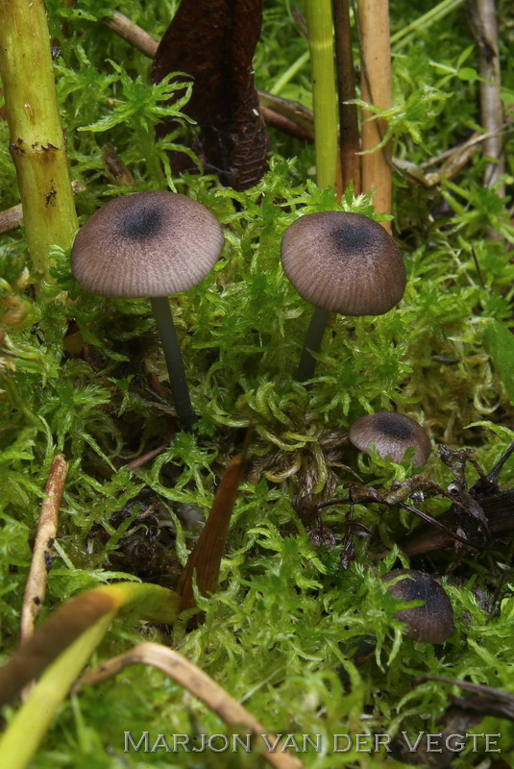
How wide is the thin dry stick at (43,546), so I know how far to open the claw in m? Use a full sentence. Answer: Measured across, the thin dry stick at (43,546) comes to 0.003 m.
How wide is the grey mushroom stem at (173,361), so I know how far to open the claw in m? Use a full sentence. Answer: Measured across, the grey mushroom stem at (173,361) comes to 0.003 m.
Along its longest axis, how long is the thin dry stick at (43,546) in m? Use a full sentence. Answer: The estimate for the length of the thin dry stick at (43,546) is 0.029 m.
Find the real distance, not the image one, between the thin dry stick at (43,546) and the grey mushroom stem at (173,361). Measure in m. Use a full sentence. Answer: A string stretched from the thin dry stick at (43,546) to the grey mushroom stem at (173,361) would measure 0.039 m.
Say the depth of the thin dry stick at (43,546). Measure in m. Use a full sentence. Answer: From the lens, the thin dry stick at (43,546) is about 0.150 m away.
